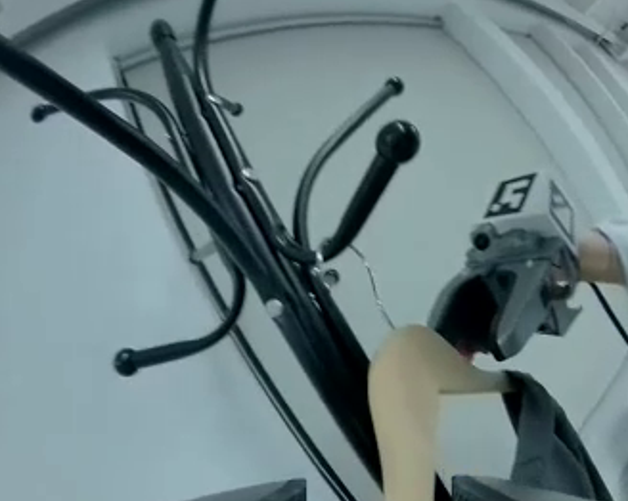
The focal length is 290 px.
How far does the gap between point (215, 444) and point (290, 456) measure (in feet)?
0.595

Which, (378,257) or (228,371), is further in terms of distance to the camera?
(378,257)

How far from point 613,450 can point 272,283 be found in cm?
118.2

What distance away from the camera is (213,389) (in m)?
0.477

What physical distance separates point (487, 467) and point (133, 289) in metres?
1.006

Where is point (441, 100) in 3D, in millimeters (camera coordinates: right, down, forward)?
(499, -670, 1162)

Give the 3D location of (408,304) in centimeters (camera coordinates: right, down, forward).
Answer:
(25.8, 14.3, 75.5)

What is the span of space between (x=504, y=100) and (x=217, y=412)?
1.775 m

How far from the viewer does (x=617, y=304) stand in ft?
2.959

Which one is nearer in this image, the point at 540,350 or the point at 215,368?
the point at 215,368

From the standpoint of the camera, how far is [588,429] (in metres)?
0.614

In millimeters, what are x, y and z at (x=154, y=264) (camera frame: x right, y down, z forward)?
(-313, 15, 566)

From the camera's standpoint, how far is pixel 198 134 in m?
0.248

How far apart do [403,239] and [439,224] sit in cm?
15.3

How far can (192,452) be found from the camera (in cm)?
41.3

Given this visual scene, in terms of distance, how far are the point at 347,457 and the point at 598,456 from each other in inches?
34.51

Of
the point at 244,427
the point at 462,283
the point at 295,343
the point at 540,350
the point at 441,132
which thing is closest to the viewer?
the point at 295,343

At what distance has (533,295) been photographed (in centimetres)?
17.6

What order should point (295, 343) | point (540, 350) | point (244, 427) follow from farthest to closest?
point (540, 350) > point (244, 427) > point (295, 343)

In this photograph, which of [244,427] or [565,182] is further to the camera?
[565,182]

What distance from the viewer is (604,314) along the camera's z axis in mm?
873

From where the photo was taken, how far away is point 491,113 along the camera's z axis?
1.214 m

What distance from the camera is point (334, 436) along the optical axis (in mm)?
581
